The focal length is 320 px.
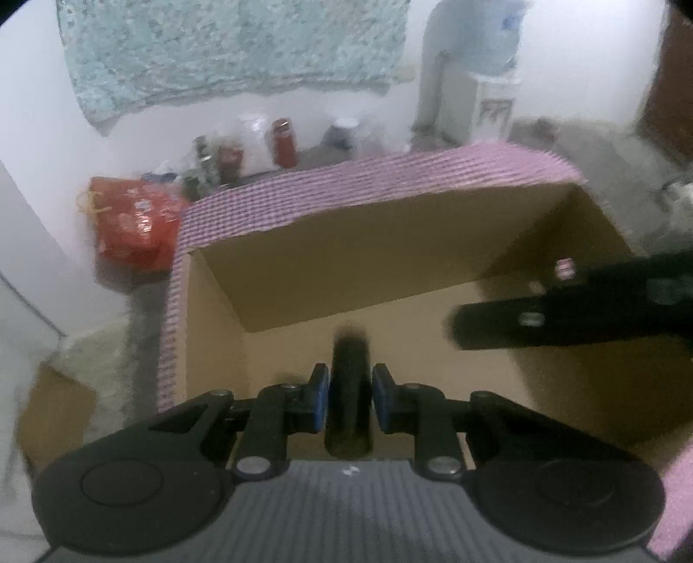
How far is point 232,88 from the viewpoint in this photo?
96.6cm

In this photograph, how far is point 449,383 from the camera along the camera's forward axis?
241 millimetres

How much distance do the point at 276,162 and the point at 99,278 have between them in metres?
0.817

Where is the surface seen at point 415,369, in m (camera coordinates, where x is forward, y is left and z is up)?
(0.250, -0.050, -0.055)

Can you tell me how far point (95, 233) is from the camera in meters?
0.744

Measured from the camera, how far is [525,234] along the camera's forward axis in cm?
25.6

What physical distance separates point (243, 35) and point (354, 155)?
0.674 m

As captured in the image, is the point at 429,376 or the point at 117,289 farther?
the point at 117,289

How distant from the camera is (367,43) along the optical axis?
965mm

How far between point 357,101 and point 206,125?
2.046 feet

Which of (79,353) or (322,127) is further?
(322,127)

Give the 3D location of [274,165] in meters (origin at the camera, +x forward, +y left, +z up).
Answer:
(1.231, 0.319, 0.550)

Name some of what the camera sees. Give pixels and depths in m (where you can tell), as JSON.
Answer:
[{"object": "water dispenser", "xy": [485, 87]}, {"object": "open cardboard box", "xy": [312, 260], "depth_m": 0.227}, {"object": "red bag", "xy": [130, 225], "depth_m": 0.698}, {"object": "teal cloth", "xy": [225, 48], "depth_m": 0.824}, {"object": "black cylinder", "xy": [350, 390]}, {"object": "purple checked cloth", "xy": [390, 182]}]

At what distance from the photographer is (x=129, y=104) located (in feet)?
2.737

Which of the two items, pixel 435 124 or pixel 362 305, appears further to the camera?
pixel 435 124

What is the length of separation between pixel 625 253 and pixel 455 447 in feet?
0.769

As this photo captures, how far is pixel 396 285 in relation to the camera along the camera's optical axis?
270 mm

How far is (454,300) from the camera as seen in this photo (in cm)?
28.3
